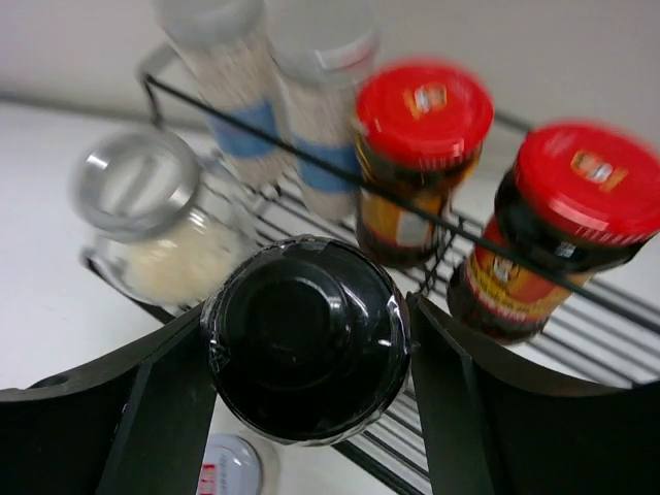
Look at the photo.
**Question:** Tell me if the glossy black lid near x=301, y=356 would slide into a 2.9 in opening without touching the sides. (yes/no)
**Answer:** yes

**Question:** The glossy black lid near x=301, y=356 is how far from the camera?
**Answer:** 0.111 m

